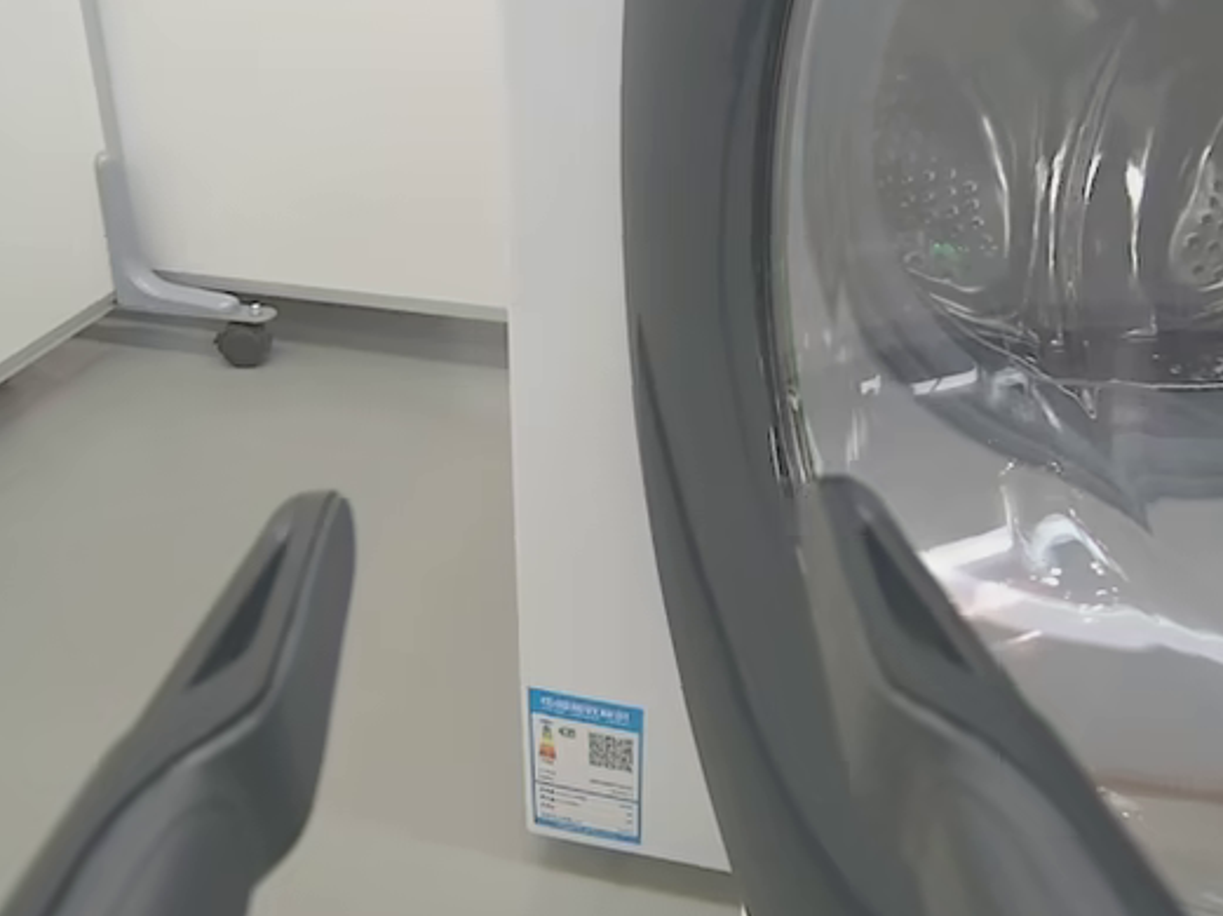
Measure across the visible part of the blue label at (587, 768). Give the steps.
Actual size ≈ 6.2 cm
Endpoints: (530, 767), (642, 769)
Apparent size = √((642 − 530)² + (769 − 767)²) = 112 px
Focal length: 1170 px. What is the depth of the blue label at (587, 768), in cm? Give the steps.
Depth = focal length × actual size / apparent size = 1170 × 6.2 / 112 = 64.8 cm
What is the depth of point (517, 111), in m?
0.493
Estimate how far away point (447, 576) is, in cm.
93.4
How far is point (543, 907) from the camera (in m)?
0.648
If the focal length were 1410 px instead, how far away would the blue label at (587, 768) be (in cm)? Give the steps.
Depth = focal length × actual size / apparent size = 1410 × 6.2 / 112 = 78.1 cm
